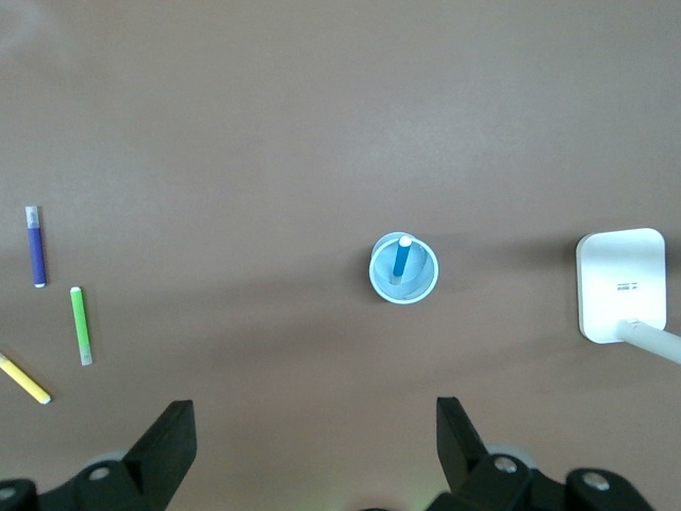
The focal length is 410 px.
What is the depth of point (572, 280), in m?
0.61
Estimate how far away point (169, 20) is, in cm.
60.9
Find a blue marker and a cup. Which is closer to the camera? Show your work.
Blue marker: at (32, 210), depth ≈ 66.4 cm
Cup: at (421, 268), depth ≈ 59.6 cm
Comparison: 59.6 < 66.4
Answer: cup
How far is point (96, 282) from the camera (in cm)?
67.5
